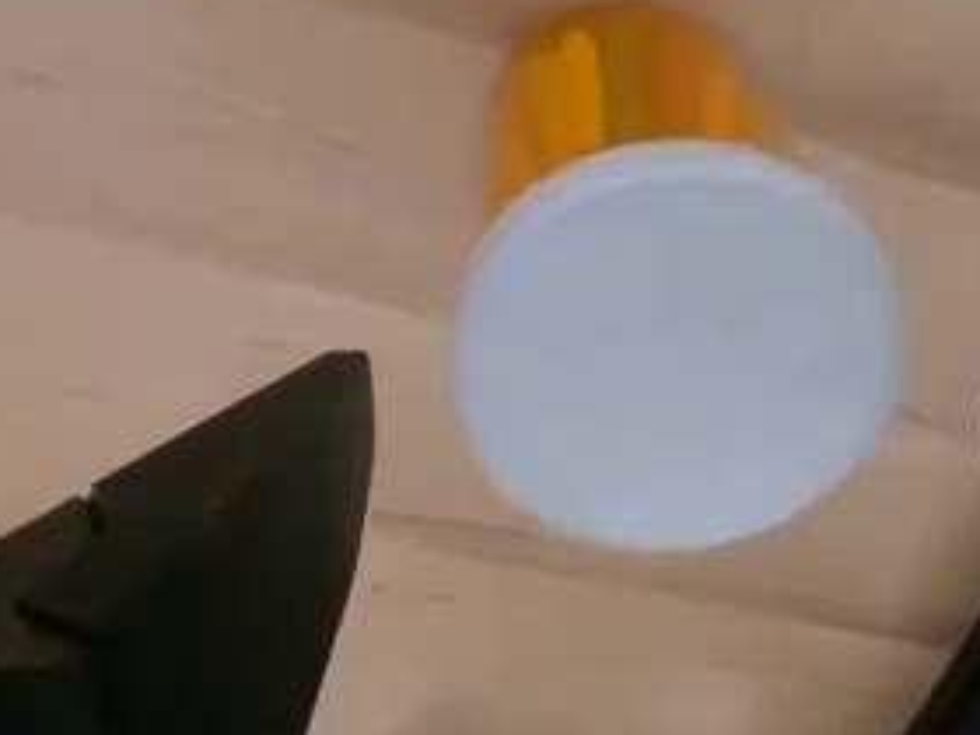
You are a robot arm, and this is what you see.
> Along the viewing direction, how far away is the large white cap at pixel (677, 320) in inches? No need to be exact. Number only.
4
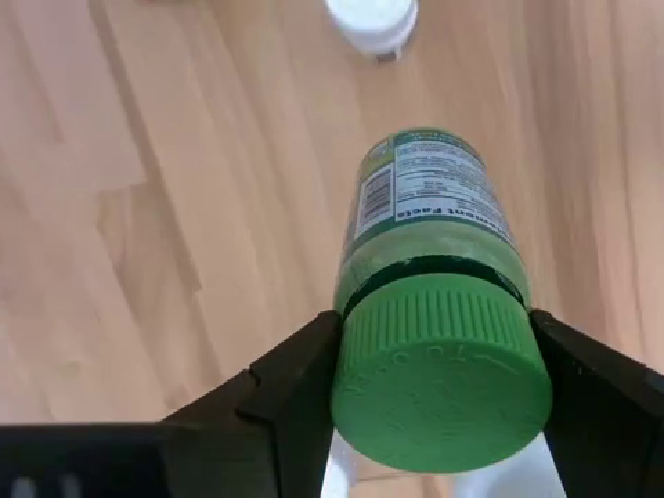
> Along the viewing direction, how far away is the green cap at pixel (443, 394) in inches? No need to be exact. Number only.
3
